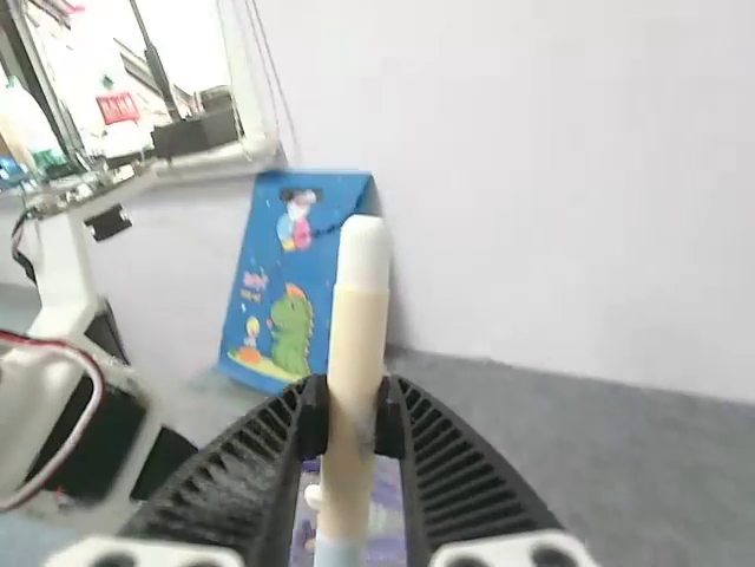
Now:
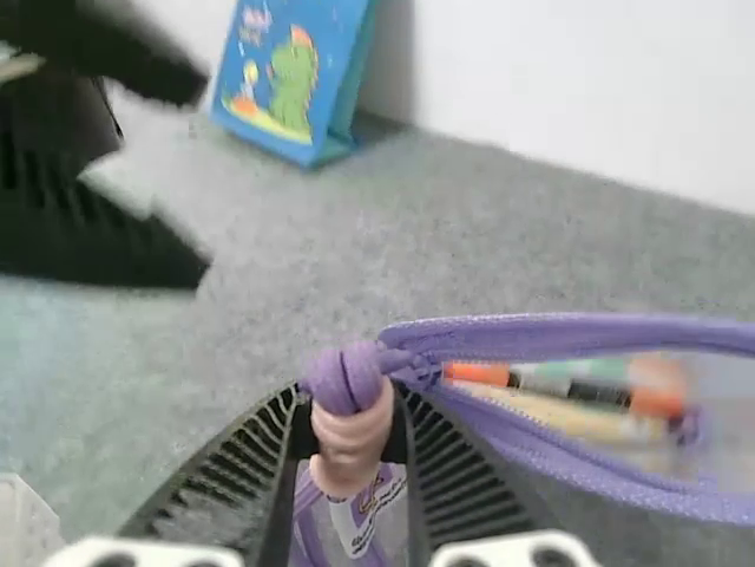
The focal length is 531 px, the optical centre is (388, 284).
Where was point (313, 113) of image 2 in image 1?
[312, 358]
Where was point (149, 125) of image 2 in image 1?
[160, 369]
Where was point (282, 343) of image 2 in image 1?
out of view
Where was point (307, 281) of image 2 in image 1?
hidden
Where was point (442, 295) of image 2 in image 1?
hidden
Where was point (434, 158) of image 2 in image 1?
[433, 379]
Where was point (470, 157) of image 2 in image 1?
[466, 372]
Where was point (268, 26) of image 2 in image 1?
[266, 286]
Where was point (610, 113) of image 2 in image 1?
[585, 320]
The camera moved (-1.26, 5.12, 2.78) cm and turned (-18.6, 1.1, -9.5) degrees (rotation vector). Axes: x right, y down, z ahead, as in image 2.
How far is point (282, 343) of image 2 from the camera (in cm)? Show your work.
Same point in image 1: out of view, so can't triangulate
Depth ≈ 37.4 cm
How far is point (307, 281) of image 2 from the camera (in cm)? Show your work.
Same point in image 1: hidden, so can't triangulate
Depth ≈ 42.3 cm
